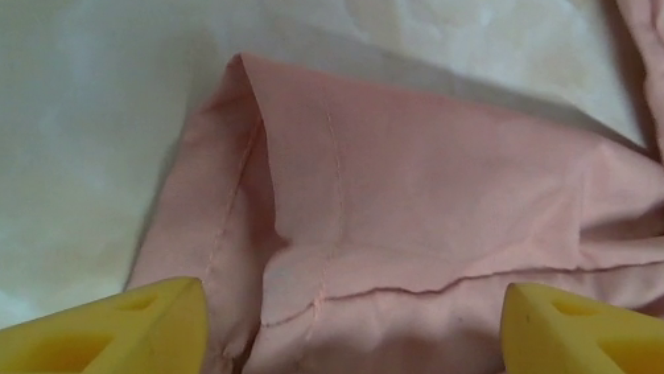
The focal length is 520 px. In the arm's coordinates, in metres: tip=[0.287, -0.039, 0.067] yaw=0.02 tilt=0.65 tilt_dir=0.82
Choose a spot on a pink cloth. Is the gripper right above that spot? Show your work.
Pink cloth: at (357, 224)
Where the gripper would land: (261, 240)
Offset right in the picture ~ 0.021 m
Offset up in the picture ~ 0.006 m
Picture right, in the arm's axes = (cos(yaw), sin(yaw)) = (cos(0.02), sin(0.02)) = (1.000, 0.020)
Picture up, in the arm's axes = (-sin(yaw), cos(yaw)) = (-0.020, 1.000)
Move = offset right * picture right + offset up * picture up = 0.021 * (1.000, 0.020) + 0.006 * (-0.020, 1.000) = (0.021, 0.006) m
New position = tip + move = (0.287, -0.039) + (0.021, 0.006) = (0.308, -0.033) m
Length of the move = sqrt(0.021**2 + 0.006**2) = 0.022 m
Lined up (within 0.02 m)? 0.022 >= 0.02, so no
